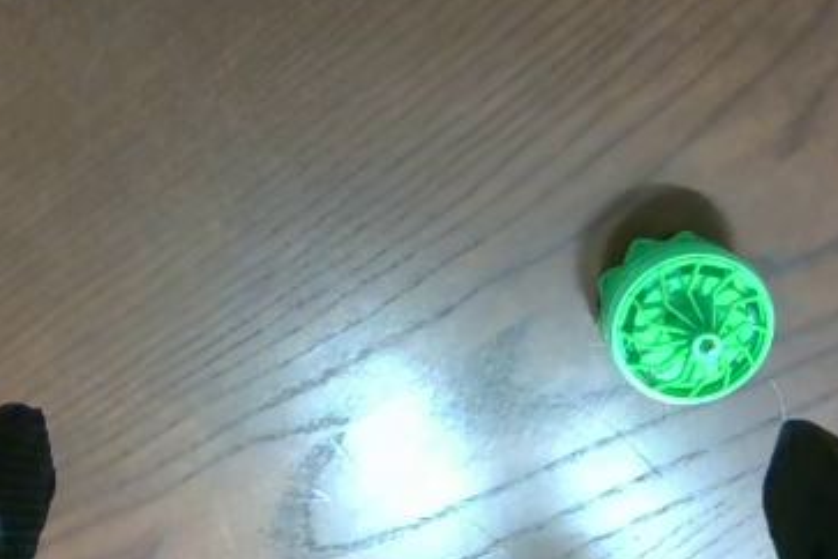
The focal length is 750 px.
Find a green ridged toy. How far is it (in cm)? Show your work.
Position in the image: (689, 324)
Opposite edges: (599, 318), (774, 318)
Span in the image = 774 − 599 = 175 px
Physical span ≈ 5.3 cm
Distance from the camera = focal length × physical span ÷ span in the image = 750 × 5.3 ÷ 175 = 22.7 cm
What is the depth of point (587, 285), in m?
0.253
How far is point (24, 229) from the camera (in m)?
0.252
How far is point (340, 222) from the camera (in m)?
0.250
